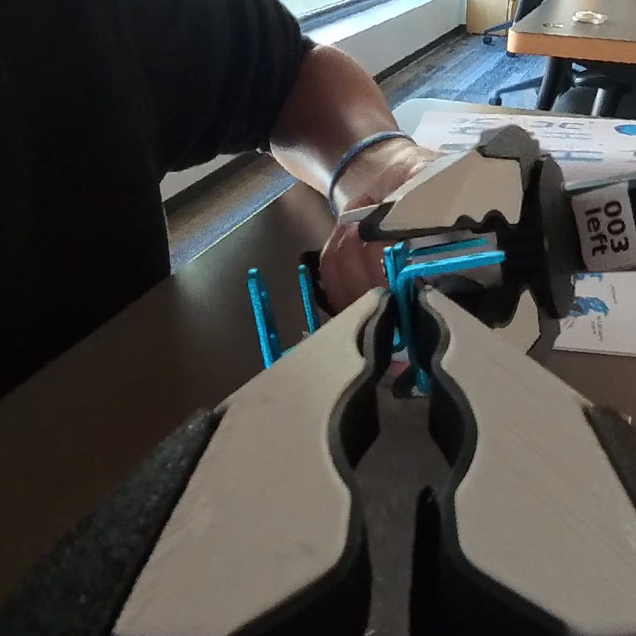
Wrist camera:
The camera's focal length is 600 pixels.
Q1. Out of the spot at <55, 434> and the spot at <472, 498>, which is closer in?
A1. spot at <472, 498>

Q2. Out of the spot at <233, 566> and the spot at <389, 202>, which is closer in?
A2. spot at <233, 566>

Q3. Out of the spot at <128, 45> and the spot at <76, 413>, which is closer in?
A3. spot at <76, 413>

Q4. Measure the spot at <233, 566> to the spot at <128, 45>, straight line. [mm] Leave out the unit.
A4. 359

Q5. From the camera, how far is the spot at <88, 400> (mm)? Leave out the unit.
A5. 320

